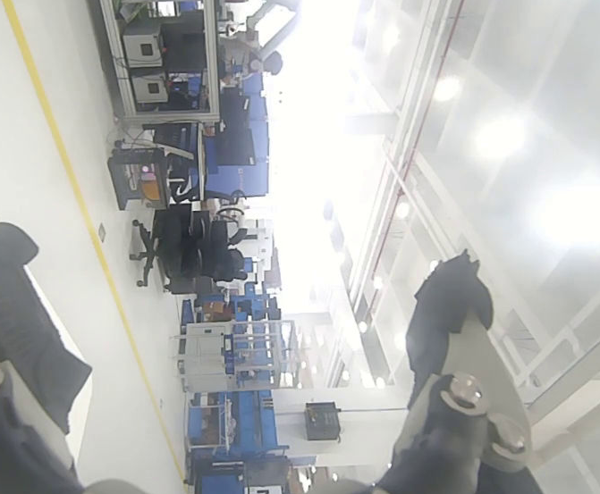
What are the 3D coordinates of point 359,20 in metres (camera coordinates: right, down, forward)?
(0.886, -3.813, 7.011)

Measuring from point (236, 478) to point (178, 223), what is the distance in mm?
4424

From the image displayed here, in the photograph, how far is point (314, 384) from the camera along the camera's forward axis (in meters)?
8.066

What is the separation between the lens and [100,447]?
2597 millimetres

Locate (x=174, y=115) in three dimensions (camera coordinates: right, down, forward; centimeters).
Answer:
(-108.2, -110.4, 322.7)

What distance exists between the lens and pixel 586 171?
14.976 ft

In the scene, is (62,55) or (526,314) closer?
(62,55)

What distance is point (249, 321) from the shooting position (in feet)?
21.305

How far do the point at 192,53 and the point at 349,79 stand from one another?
4503mm

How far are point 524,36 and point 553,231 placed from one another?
7.481ft

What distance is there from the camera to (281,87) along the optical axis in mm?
6605

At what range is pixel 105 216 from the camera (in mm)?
2834

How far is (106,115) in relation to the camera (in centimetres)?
288.6

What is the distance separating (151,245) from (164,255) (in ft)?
0.818

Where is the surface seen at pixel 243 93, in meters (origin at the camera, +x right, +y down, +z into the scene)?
(-0.556, -1.401, 3.612)

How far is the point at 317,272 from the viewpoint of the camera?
799.3 centimetres

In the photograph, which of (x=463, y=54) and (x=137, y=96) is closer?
(x=137, y=96)

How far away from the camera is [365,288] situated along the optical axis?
8.523 metres

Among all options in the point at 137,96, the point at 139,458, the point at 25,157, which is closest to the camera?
the point at 25,157

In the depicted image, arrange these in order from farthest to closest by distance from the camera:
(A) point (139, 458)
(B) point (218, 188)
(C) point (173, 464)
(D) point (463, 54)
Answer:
(D) point (463, 54), (C) point (173, 464), (B) point (218, 188), (A) point (139, 458)

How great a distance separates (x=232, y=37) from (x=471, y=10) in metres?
4.018

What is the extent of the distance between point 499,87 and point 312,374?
5.699m

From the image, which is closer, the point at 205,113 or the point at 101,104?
the point at 101,104
